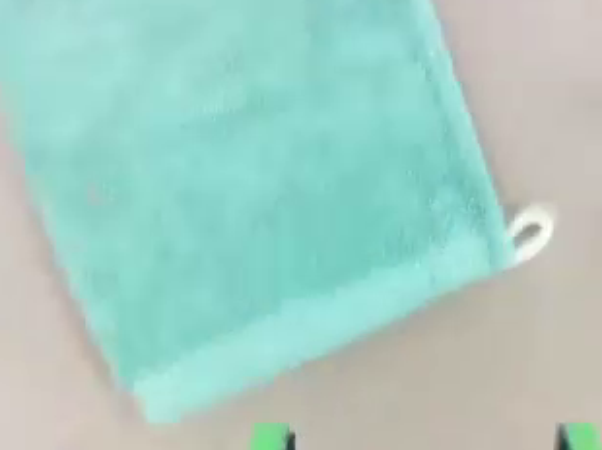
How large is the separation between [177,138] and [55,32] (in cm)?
6.8

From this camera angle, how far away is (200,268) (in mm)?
286

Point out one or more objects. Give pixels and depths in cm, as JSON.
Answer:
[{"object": "towel", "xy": [216, 72], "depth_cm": 27.3}]

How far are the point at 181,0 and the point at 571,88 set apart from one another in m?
0.167

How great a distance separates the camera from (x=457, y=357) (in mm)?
300

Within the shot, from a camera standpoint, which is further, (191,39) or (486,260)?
(486,260)

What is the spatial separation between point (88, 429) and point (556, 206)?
0.229 meters

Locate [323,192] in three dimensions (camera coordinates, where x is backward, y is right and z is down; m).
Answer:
(-0.284, 0.009, -0.013)

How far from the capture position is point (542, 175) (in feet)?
0.953

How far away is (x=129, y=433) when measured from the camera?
0.970 feet

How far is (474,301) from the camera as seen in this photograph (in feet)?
0.974

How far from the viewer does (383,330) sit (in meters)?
0.296

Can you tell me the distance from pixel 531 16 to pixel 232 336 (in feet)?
0.607

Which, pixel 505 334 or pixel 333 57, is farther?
pixel 505 334

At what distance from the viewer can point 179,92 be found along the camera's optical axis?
0.274 meters

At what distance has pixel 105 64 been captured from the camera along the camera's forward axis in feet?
0.886

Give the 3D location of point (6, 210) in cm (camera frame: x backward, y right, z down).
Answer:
(-27.7, -12.3, -0.8)
